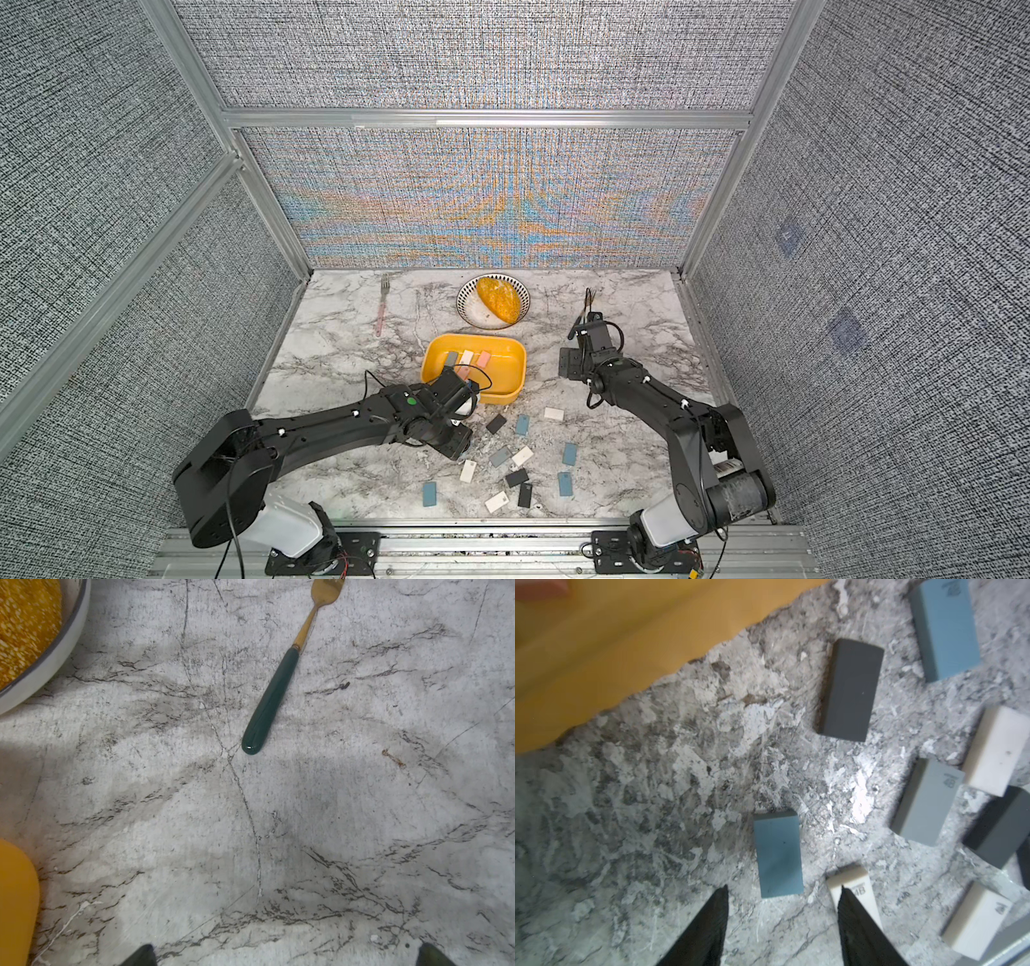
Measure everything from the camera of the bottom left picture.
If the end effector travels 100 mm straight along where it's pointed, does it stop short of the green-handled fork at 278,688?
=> yes
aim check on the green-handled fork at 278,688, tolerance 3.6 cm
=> no
